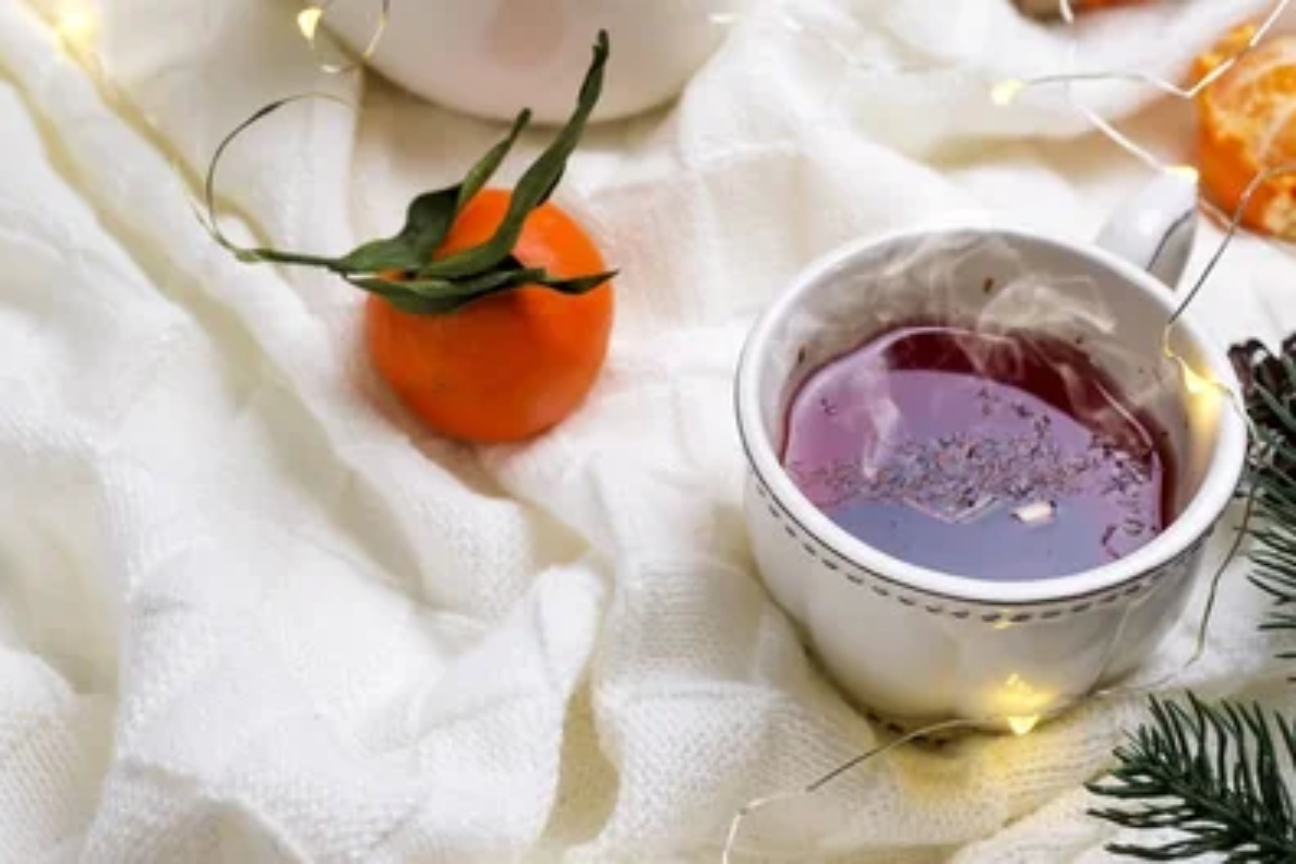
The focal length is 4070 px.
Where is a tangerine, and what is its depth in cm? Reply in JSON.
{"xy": [502, 335], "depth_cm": 84.0}
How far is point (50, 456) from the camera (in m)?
0.843
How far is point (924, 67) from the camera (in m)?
0.927
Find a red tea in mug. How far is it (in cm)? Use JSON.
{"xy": [980, 453], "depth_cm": 81.2}
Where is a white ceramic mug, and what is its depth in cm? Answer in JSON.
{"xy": [967, 616], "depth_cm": 78.1}
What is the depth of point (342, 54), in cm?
92.8
